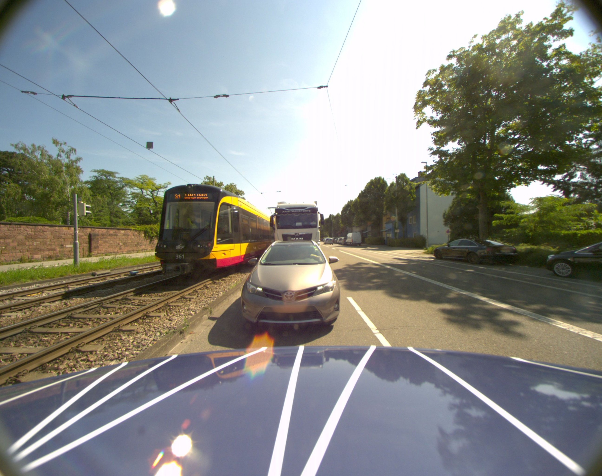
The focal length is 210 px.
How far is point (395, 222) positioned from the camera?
3214 cm

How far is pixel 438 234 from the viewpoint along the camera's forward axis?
31.8 m

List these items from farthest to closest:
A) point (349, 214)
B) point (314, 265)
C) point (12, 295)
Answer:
point (349, 214), point (12, 295), point (314, 265)

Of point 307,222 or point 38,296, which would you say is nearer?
point 38,296

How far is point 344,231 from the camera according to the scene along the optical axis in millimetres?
75935

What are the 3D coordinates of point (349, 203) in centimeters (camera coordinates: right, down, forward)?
(1406, -1098, 6319)

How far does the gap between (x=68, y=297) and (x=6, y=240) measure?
9.56 metres

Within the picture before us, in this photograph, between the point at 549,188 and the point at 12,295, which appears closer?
the point at 12,295

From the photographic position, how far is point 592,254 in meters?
7.17

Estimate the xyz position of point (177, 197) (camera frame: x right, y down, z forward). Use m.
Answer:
(-4.38, -1.51, 7.44)

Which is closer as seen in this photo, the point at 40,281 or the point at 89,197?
the point at 40,281

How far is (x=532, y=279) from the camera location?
8151 millimetres

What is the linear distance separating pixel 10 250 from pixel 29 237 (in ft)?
3.26

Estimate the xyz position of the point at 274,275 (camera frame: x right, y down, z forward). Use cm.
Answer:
(-53, 66, 397)

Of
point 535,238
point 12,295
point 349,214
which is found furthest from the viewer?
point 349,214

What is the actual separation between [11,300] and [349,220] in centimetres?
6150

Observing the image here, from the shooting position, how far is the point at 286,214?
11.1m

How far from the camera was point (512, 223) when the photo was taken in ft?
53.7

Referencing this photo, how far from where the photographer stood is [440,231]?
31.8 metres

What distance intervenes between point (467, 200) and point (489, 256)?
9.53 m

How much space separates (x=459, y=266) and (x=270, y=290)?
1241 centimetres

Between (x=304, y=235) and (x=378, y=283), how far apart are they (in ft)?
15.5

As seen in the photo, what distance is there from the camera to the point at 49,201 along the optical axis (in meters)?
25.6
